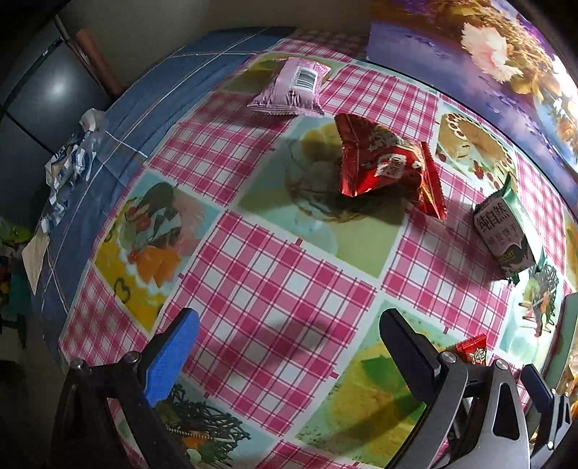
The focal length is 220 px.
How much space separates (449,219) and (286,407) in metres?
0.182

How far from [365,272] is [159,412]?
0.658ft

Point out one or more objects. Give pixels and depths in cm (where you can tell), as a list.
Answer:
- small red candy (473, 352)
- large red packet (387, 168): 11.3 cm
- green biscuit pack (504, 231)
- pink packet (291, 88): 15.1 cm

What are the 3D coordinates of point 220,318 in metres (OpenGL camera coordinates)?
(-0.047, -0.048, -0.141)

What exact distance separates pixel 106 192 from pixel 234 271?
207 mm

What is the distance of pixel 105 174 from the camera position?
0.206 meters

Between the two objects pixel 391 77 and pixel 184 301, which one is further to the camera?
pixel 391 77

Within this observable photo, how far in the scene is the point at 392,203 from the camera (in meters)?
0.149

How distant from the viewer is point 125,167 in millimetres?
201

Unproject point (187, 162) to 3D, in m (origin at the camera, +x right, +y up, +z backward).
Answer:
(-0.096, 0.082, -0.185)

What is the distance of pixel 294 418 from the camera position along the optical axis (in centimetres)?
11.6

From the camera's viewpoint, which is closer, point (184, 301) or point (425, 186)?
point (425, 186)

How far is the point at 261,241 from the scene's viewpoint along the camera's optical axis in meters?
0.153

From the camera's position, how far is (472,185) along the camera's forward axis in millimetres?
143

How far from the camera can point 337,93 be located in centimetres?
18.9

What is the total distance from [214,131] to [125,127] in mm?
191

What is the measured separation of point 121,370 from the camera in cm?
5.4
